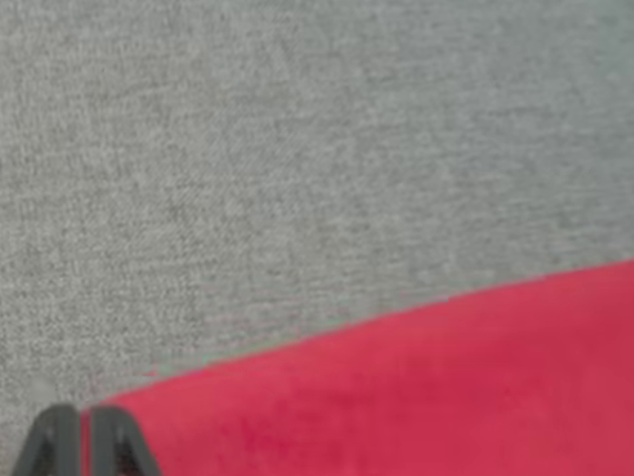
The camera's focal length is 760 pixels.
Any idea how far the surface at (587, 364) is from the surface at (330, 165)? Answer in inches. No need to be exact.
2
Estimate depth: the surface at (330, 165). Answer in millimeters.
150
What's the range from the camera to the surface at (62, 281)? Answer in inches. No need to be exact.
5
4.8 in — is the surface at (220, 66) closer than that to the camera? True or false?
False
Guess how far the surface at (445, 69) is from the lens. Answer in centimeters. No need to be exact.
17
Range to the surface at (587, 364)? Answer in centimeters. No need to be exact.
14
